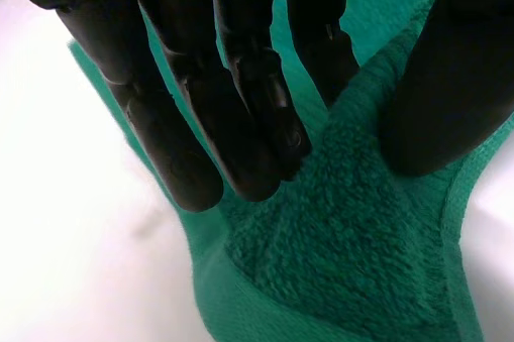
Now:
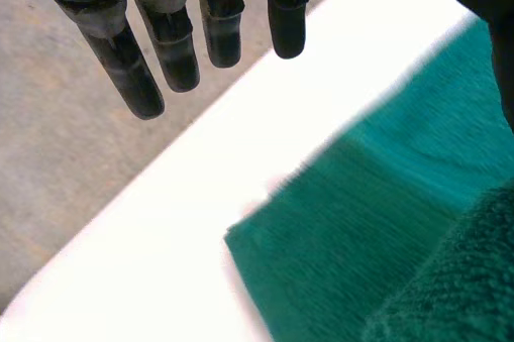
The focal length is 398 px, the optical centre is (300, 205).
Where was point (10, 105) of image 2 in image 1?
out of view
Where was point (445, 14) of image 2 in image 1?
out of view
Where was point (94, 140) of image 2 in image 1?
out of view
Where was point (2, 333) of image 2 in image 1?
out of view
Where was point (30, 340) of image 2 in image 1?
out of view
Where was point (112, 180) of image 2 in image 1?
out of view
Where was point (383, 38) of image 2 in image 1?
out of view
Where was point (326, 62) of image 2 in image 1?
out of view
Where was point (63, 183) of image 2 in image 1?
out of view
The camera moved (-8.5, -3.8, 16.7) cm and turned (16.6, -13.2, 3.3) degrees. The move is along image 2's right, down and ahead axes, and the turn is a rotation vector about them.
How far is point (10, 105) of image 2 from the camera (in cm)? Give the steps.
Match in image 1: out of view, so can't triangulate
Depth by eye: about 43.7 cm
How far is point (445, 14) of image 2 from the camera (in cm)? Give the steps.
Match in image 1: out of view, so can't triangulate
Depth by eye: about 34.0 cm
